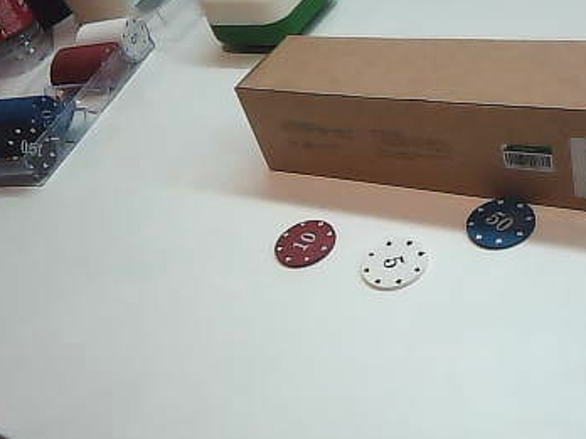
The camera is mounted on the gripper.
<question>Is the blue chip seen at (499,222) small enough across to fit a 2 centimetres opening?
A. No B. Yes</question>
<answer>A</answer>
